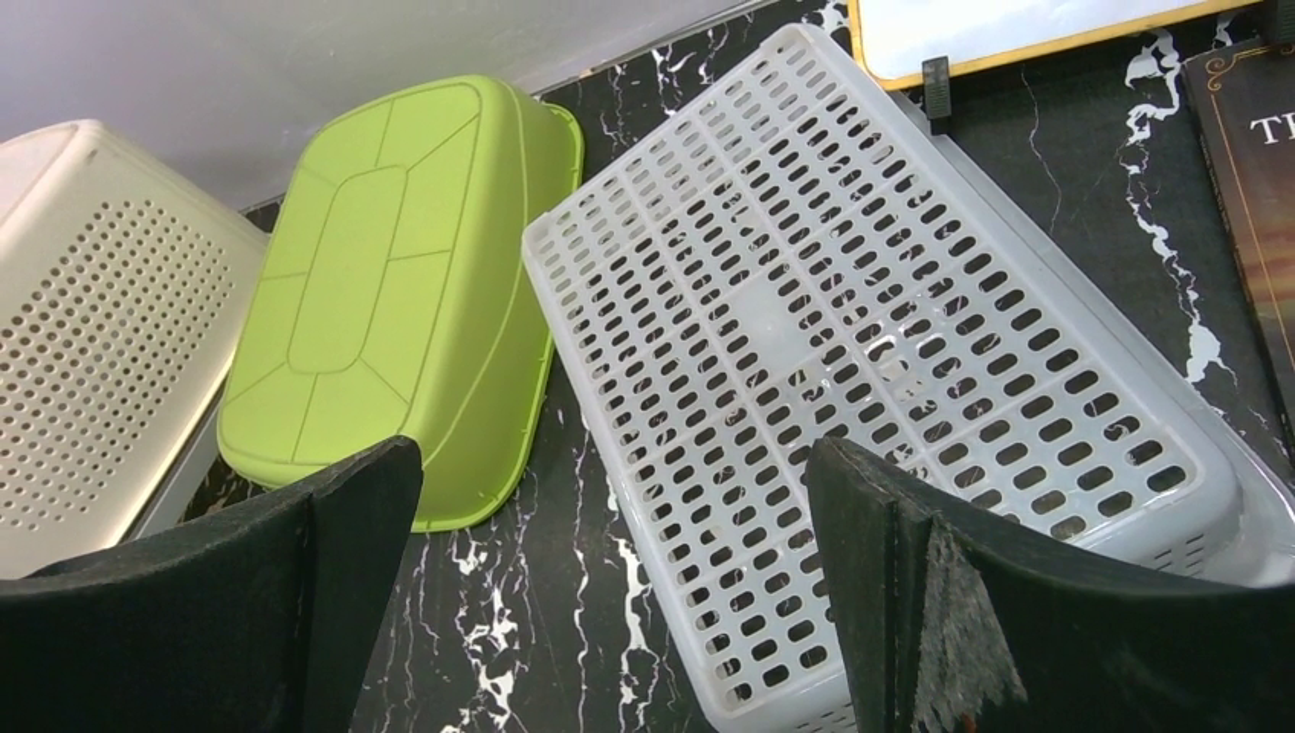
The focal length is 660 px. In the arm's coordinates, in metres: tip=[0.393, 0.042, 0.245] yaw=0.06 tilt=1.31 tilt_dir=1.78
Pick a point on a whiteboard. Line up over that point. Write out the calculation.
Whiteboard: at (978, 31)
Spot straight below the gripper: (784, 530)
Error right in the picture ~ 0.114 m
Error up in the picture ~ 0.258 m
Picture right, in the arm's axes = (cos(yaw), sin(yaw)) = (cos(0.06), sin(0.06)) = (0.998, 0.060)
Picture up, in the arm's axes = (-sin(yaw), cos(yaw)) = (-0.060, 0.998)
Move = error right * picture right + error up * picture up = 0.114 * (0.998, 0.060) + 0.258 * (-0.060, 0.998) = (0.098, 0.264) m
New position = tip + move = (0.393, 0.042) + (0.098, 0.264) = (0.491, 0.306) m
Length of the move = sqrt(0.098**2 + 0.264**2) = 0.282 m
Lined up before moving (within 0.02 m)? 0.282 >= 0.02, so no
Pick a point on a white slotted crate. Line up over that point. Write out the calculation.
White slotted crate: at (793, 293)
Spot straight below the gripper: (784, 530)
Error right in the picture ~ 0.014 m
Error up in the picture ~ 0.097 m
Picture right, in the arm's axes = (cos(yaw), sin(yaw)) = (cos(0.06), sin(0.06)) = (0.998, 0.060)
Picture up, in the arm's axes = (-sin(yaw), cos(yaw)) = (-0.060, 0.998)
Move = error right * picture right + error up * picture up = 0.014 * (0.998, 0.060) + 0.097 * (-0.060, 0.998) = (0.008, 0.098) m
New position = tip + move = (0.393, 0.042) + (0.008, 0.098) = (0.401, 0.140) m
Length of the move = sqrt(0.008**2 + 0.098**2) = 0.098 m
Lined up before moving (within 0.02 m)? 0.098 >= 0.02, so no
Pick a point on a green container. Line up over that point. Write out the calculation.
Green container: at (397, 342)
Spot straight below the gripper: (784, 530)
Error right in the picture ~ -0.250 m
Error up in the picture ~ 0.144 m
Picture right, in the arm's axes = (cos(yaw), sin(yaw)) = (cos(0.06), sin(0.06)) = (0.998, 0.060)
Picture up, in the arm's axes = (-sin(yaw), cos(yaw)) = (-0.060, 0.998)
Move = error right * picture right + error up * picture up = -0.250 * (0.998, 0.060) + 0.144 * (-0.060, 0.998) = (-0.258, 0.129) m
New position = tip + move = (0.393, 0.042) + (-0.258, 0.129) = (0.135, 0.171) m
Length of the move = sqrt((-0.258)**2 + 0.129**2) = 0.288 m
Lined up before moving (within 0.02 m)? 0.288 >= 0.02, so no
